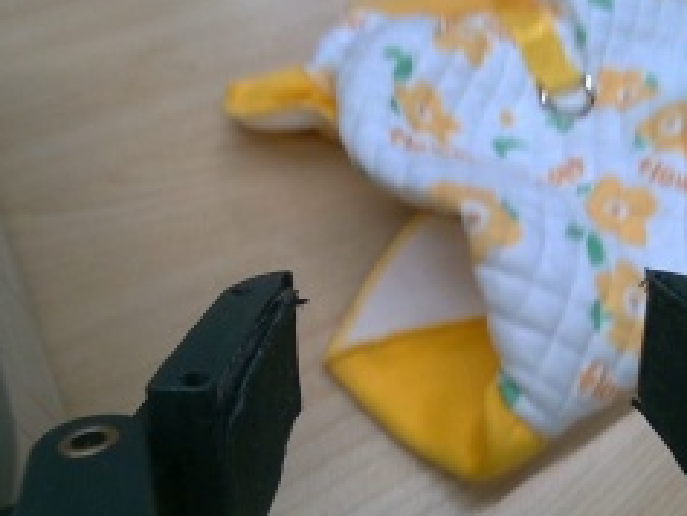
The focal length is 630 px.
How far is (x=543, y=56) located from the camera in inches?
10.08

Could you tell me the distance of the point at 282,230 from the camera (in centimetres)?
23.1

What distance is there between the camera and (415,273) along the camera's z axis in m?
0.21

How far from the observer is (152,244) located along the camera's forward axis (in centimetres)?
22.9

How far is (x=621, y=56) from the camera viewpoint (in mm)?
261

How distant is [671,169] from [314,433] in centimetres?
14.8

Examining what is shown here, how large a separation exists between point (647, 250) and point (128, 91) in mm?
220

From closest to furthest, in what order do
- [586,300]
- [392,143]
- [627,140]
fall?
1. [586,300]
2. [392,143]
3. [627,140]

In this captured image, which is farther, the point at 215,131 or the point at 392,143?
the point at 215,131

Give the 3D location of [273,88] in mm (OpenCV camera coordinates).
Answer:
(-26, -66, 252)

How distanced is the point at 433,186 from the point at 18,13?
0.25 metres

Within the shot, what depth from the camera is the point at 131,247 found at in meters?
0.23

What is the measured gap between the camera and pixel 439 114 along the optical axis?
22.7cm

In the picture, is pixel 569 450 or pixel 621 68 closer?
pixel 569 450

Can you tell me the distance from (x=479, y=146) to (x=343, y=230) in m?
0.06

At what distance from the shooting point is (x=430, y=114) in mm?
225

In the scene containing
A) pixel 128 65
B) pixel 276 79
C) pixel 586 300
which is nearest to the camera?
pixel 586 300

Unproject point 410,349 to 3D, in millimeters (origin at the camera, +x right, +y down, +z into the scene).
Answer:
(21, 28, 191)

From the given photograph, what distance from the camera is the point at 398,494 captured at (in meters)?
0.17

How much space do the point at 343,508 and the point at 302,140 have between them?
148 mm

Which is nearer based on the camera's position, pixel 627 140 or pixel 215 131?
pixel 627 140

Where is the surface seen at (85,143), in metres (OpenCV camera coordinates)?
(-0.102, -0.046, 0.264)

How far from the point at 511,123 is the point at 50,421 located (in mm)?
180
